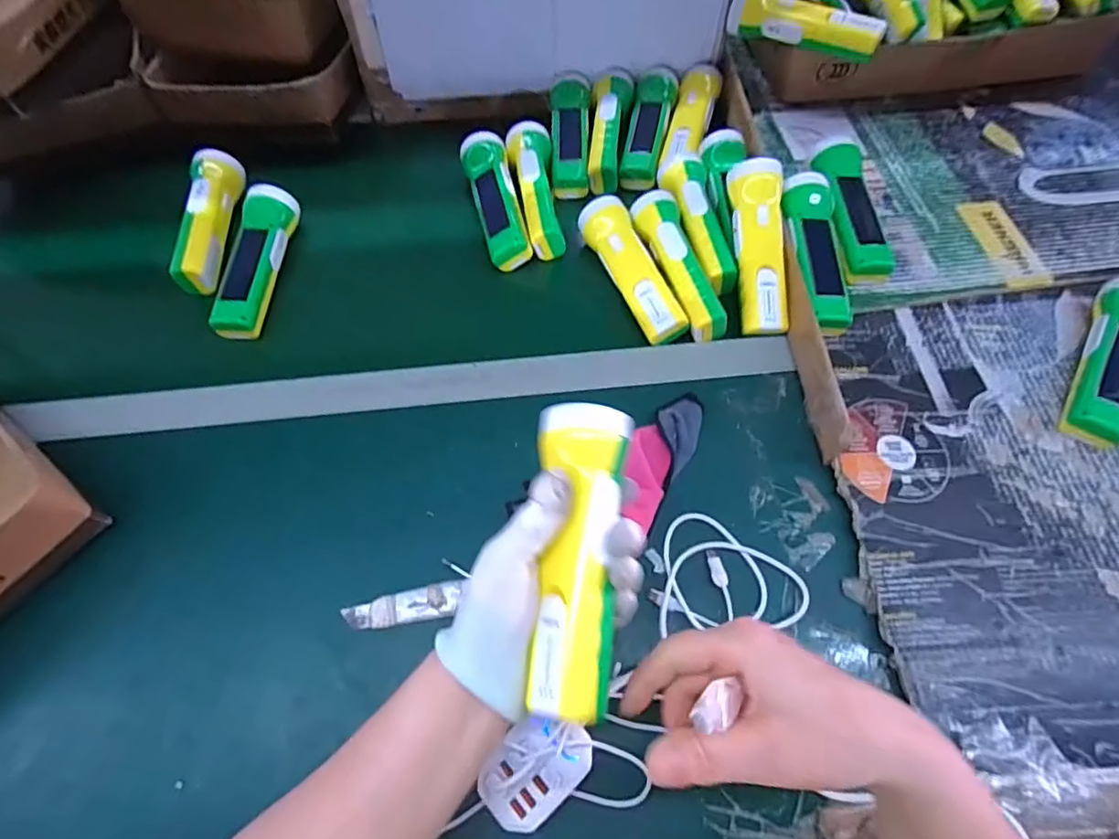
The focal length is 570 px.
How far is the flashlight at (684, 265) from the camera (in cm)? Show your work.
Endpoints: (646, 192), (713, 339)
Real size ≈ 16.4 cm
Size in pixels = sqrt((713 - 646)^2 + (339 - 192)^2) = 162 px
Distance from the camera = focal length * real size / size in pixels = 570 * 16.4 / 162 = 57.7 cm
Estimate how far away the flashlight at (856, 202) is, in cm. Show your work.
Endpoints: (829, 140), (873, 280)
Real size ≈ 15.2 cm
Size in pixels = sqrt((873 - 829)^2 + (280 - 140)^2) = 147 px
Distance from the camera = focal length * real size / size in pixels = 570 * 15.2 / 147 = 58.9 cm
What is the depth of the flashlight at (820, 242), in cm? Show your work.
Endpoints: (805, 171), (830, 333)
Real size ≈ 16.1 cm
Size in pixels = sqrt((830 - 805)^2 + (333 - 171)^2) = 164 px
Distance from the camera = focal length * real size / size in pixels = 570 * 16.1 / 164 = 56.0 cm
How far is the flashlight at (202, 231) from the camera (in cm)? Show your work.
Endpoints: (223, 151), (193, 293)
Real size ≈ 15.6 cm
Size in pixels = sqrt((223 - 193)^2 + (293 - 151)^2) = 145 px
Distance from the camera = focal length * real size / size in pixels = 570 * 15.6 / 145 = 61.3 cm
